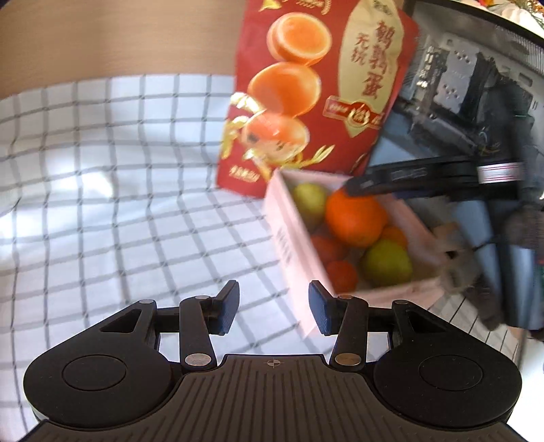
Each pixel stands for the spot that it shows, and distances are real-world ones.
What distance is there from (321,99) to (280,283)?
0.234m

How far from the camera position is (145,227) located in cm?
28.5

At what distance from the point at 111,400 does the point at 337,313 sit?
3.61 inches

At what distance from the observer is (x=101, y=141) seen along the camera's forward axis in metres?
0.255

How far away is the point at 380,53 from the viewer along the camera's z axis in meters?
0.280

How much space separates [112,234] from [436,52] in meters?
0.663

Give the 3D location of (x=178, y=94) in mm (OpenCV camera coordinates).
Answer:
(-129, -178, 301)

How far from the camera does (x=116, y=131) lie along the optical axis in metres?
0.279

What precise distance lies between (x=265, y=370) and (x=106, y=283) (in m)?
0.229

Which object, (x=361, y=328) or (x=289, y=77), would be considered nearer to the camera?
(x=361, y=328)

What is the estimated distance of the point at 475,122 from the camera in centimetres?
28.2

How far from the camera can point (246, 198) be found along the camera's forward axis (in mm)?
379

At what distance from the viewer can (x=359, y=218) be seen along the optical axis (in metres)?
0.272

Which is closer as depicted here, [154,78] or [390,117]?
[154,78]

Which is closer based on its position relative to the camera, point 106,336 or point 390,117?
point 106,336

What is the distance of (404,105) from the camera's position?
1.348ft

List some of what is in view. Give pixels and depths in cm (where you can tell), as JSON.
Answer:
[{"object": "red bag", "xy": [316, 96], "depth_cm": 29.5}, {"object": "checked cloth", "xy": [119, 204], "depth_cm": 26.8}, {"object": "dark computer case", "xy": [476, 85]}, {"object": "pink box", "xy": [289, 244], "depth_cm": 27.1}, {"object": "biggest fruit", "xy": [355, 218], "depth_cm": 27.3}]

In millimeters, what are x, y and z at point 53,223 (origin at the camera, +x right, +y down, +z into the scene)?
(-251, 0, 212)
